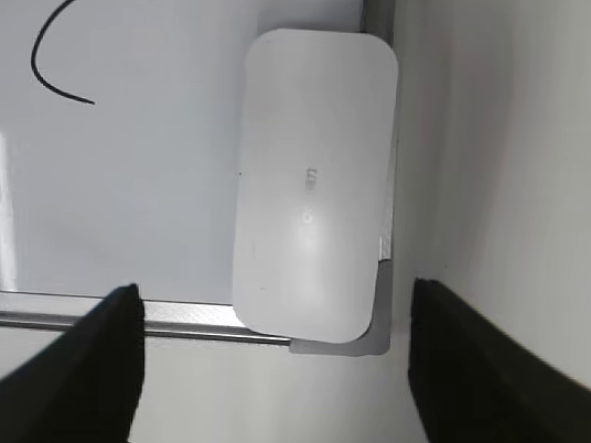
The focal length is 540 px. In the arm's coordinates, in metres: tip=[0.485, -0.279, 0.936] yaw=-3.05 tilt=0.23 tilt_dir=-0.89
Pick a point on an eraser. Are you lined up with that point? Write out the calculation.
Eraser: at (312, 182)
Where the gripper would land: (303, 201)
Error right in the image ≈ 0.004 m
Error up in the image ≈ 0.009 m
Image right, in the arm's axes = (cos(yaw), sin(yaw)) = (cos(-3.05), sin(-3.05)) = (-0.996, -0.091)
Image up, in the arm's axes = (-sin(yaw), cos(yaw)) = (0.091, -0.996)
Move = error right × image right + error up × image up = 0.004 × (-0.996, -0.091) + 0.009 × (0.091, -0.996) = (-0.003, -0.009) m
Target = tip + move = (0.485, -0.279) + (-0.003, -0.009) = (0.482, -0.288) m
Length of the move = √((-0.003)² + (-0.009)²) = 0.009 m
Lined up (within 0.02 m)? 0.009 < 0.02, so yes
